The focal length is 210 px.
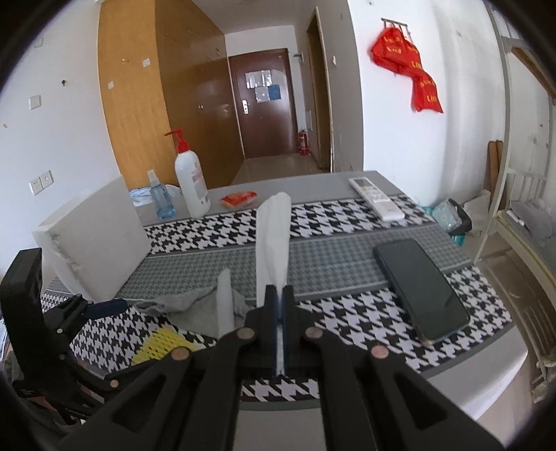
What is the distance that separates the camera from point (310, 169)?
9.302ft

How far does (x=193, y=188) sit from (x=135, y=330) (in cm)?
29.4

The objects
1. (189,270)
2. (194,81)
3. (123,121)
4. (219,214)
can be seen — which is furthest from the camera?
(194,81)

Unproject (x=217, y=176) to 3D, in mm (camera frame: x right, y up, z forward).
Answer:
(-669, 661, 2218)

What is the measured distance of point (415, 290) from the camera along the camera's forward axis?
20.4 centimetres

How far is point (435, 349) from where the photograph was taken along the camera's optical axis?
151mm

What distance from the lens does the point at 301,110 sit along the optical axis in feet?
10.602

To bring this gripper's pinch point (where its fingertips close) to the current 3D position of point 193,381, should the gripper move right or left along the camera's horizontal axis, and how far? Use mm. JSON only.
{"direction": "left", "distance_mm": 32}

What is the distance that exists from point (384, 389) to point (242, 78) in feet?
13.116

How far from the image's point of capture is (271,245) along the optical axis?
5.77 inches

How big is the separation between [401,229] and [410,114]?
1243mm

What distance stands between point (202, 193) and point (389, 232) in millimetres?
374

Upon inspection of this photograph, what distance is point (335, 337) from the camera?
2.92 inches

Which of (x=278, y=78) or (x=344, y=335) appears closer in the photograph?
(x=344, y=335)

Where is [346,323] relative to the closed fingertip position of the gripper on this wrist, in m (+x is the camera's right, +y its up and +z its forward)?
(0.071, -0.056, 0.075)

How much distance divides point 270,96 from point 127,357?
3870mm

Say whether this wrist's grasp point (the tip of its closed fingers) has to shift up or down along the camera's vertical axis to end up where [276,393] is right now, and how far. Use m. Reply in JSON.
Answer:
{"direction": "down", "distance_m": 0.104}

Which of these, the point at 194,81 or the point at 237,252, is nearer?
the point at 237,252

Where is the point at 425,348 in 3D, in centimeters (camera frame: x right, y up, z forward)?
(14.9, -11.4, 15.6)

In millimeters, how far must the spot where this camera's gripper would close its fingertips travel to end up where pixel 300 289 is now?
129

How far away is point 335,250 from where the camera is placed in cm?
30.2

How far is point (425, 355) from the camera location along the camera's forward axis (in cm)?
15.0

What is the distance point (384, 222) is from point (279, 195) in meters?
0.248

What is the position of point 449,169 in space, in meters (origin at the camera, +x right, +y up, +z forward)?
(1.350, 0.530, 1.219)

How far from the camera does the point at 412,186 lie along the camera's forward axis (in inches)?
52.42

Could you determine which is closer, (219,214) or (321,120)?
(219,214)

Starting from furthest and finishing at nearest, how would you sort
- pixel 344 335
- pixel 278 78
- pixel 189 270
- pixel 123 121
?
pixel 278 78
pixel 123 121
pixel 189 270
pixel 344 335
